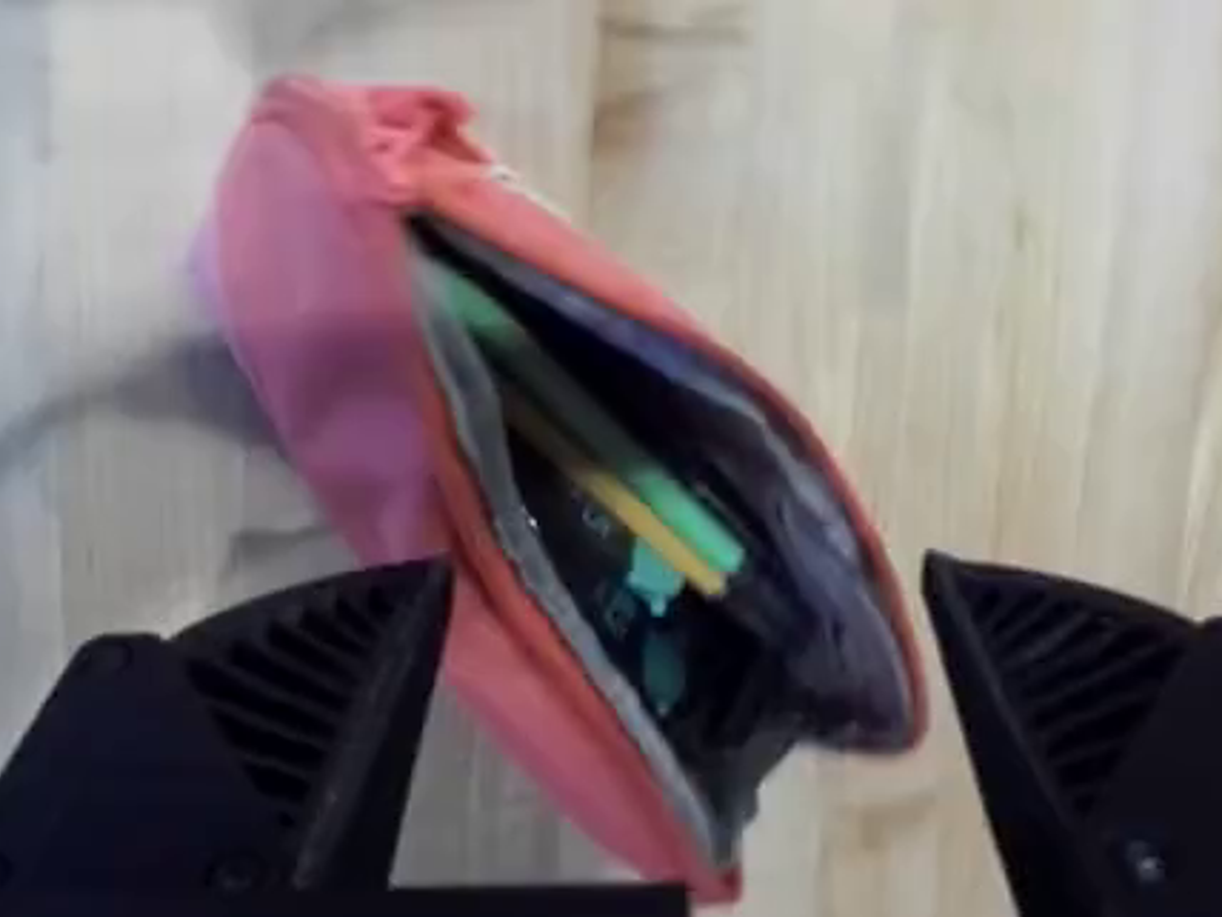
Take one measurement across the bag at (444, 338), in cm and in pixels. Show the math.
Actual size ≈ 21.8 cm
Endpoints: (253, 115), (791, 745)
Apparent size = sqrt((791 - 253)^2 + (745 - 115)^2) = 828 px
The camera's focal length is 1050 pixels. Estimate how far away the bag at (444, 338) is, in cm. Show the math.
Depth = focal length * actual size / apparent size = 1050 * 21.8 / 828 = 27.6 cm
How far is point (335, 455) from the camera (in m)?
0.250
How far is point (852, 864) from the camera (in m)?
0.362
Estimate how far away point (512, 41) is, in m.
0.290
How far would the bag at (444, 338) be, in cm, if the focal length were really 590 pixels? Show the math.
Depth = focal length * actual size / apparent size = 590 * 21.8 / 828 = 15.5 cm
